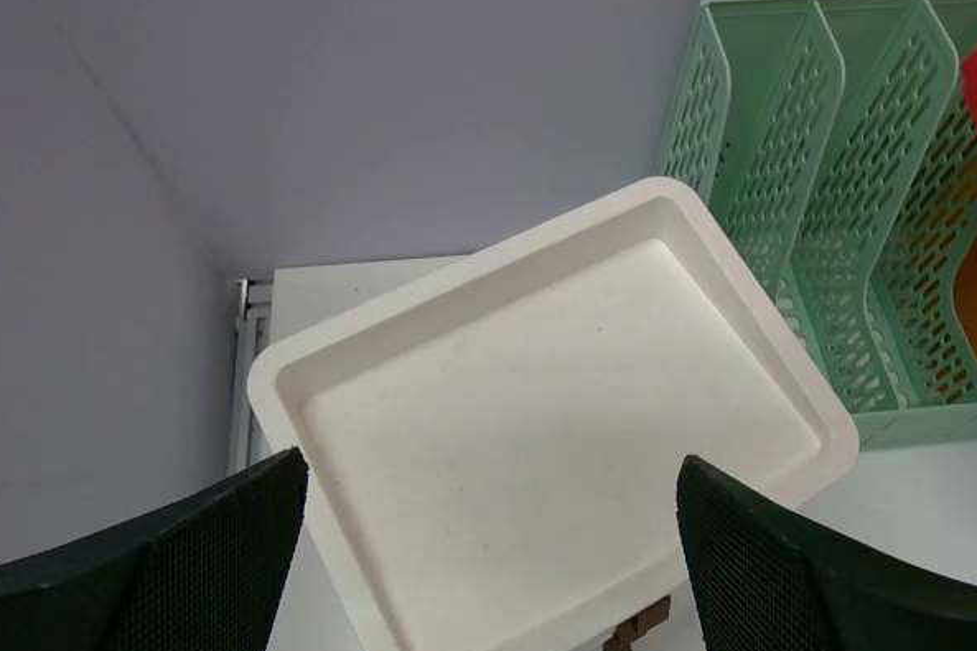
Q: How far must the arm move sideways so the gripper is aligned with the white three-drawer box seen at (x=549, y=435) (mm)?
A: right: 24
Q: if the hand moves 100mm straight ahead, does it still fall short of the file holder seen at (x=813, y=172)
A: Yes.
Q: How far must the jaws travel forward to reach the level of the white three-drawer box seen at (x=549, y=435) (mm)?
A: 121
Q: Looking down from my wrist, is the file holder seen at (x=813, y=172) off to my left?
A: No.
